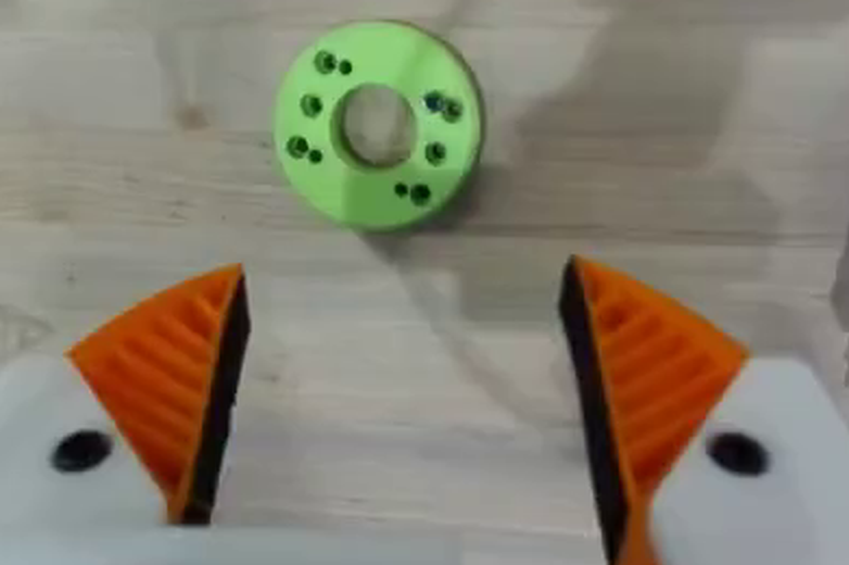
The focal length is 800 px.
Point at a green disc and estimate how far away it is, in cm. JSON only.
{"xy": [368, 55], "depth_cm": 33.2}
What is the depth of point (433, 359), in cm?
37.9
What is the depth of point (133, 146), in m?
0.379
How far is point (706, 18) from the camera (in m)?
0.327
